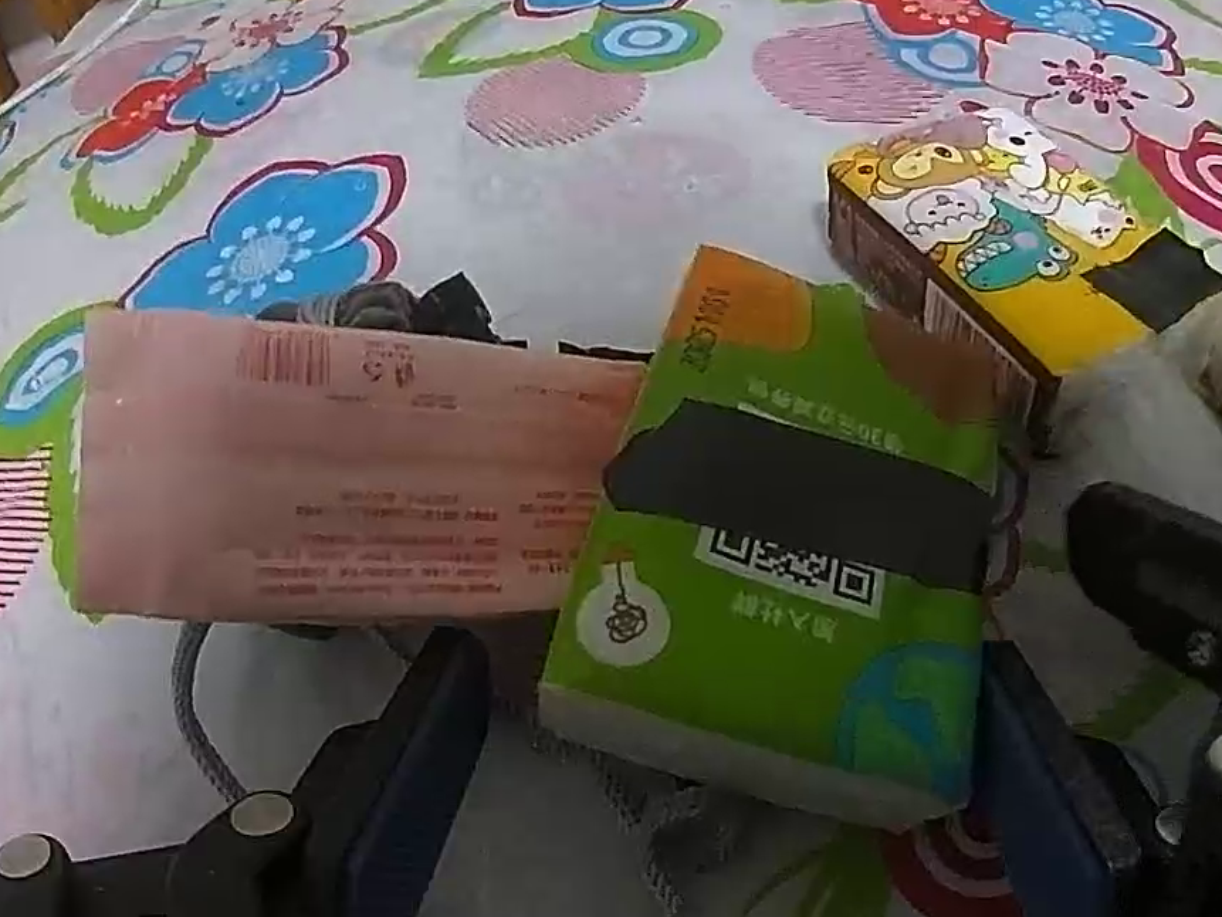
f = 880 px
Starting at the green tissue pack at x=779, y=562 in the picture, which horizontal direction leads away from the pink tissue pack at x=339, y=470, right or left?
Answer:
right
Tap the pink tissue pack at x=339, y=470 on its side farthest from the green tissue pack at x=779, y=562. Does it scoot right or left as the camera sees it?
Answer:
right
